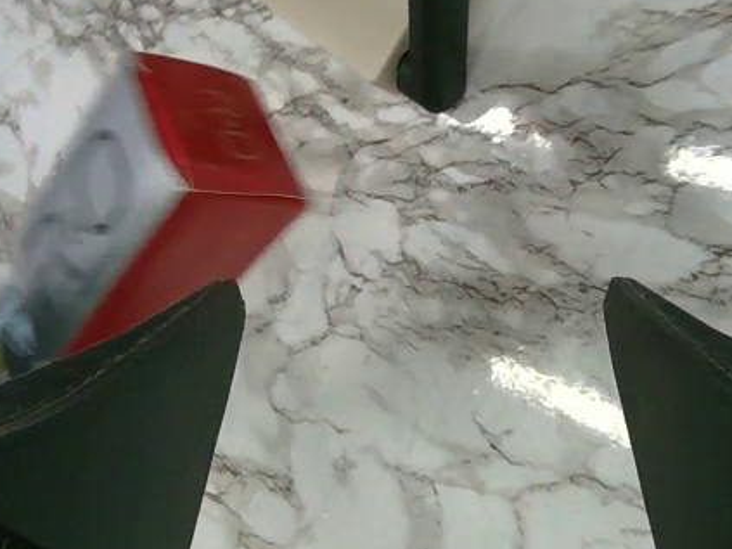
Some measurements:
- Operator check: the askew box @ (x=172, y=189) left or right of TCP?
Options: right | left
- left
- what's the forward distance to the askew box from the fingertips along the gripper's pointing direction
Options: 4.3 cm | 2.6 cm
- 2.6 cm
